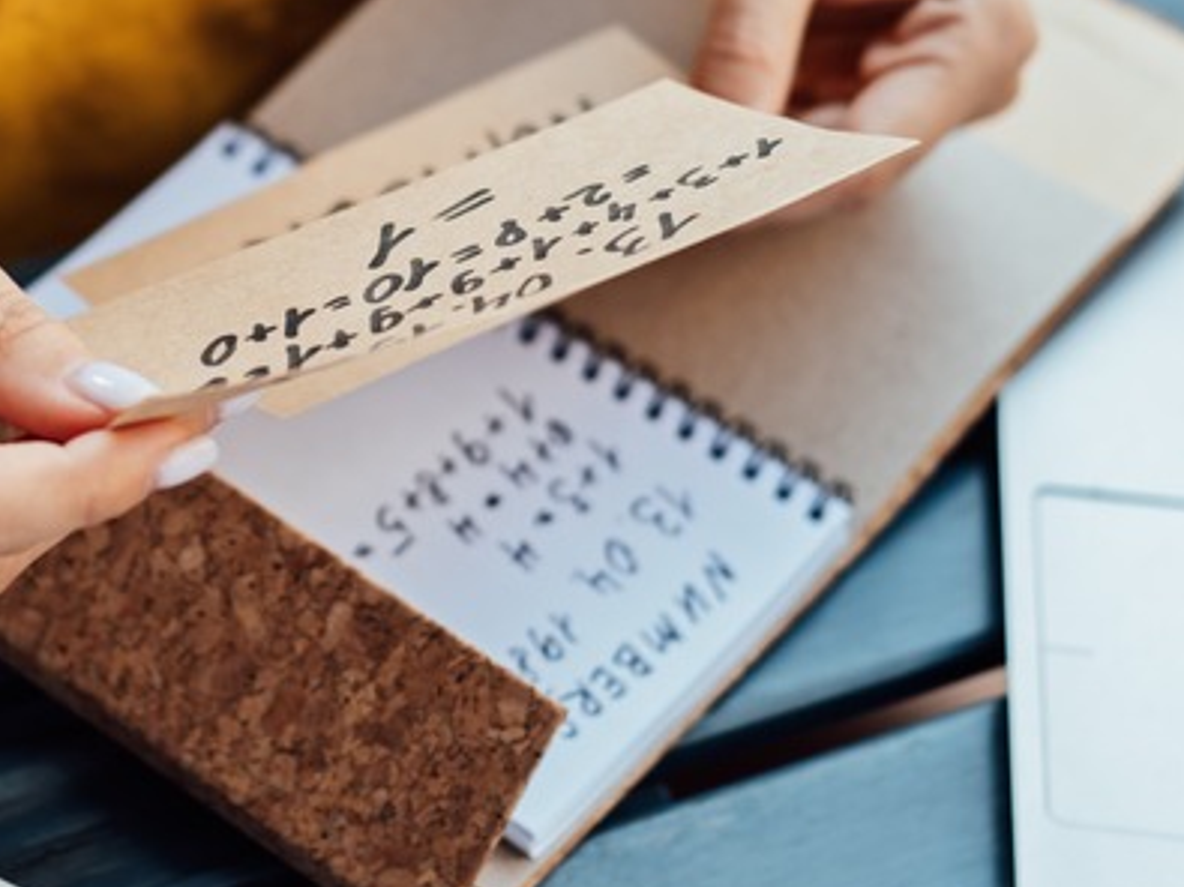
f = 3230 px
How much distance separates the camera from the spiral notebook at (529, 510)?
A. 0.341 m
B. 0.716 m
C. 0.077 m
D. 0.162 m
B
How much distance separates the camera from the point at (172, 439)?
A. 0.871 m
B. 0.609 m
B
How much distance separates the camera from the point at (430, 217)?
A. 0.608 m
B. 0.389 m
A
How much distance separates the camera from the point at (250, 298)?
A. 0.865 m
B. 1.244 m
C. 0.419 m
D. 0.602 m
D
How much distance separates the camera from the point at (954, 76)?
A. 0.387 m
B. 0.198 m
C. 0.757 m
C
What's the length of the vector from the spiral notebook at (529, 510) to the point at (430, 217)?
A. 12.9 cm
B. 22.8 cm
A
